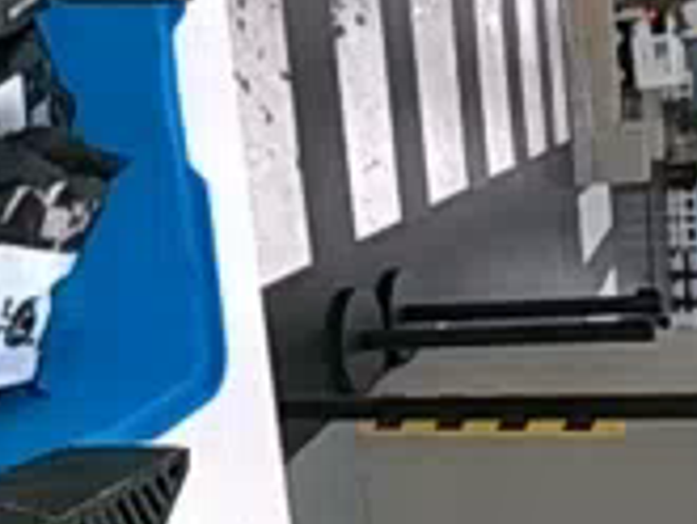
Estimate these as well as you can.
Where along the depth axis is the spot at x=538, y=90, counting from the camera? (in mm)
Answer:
5444mm
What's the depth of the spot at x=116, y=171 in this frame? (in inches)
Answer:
18in
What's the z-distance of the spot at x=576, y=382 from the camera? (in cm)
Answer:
268cm
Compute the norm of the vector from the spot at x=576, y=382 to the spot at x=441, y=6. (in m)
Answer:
1.76m
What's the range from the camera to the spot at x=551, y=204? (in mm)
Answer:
5725mm
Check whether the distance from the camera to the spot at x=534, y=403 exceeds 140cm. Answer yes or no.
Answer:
Yes
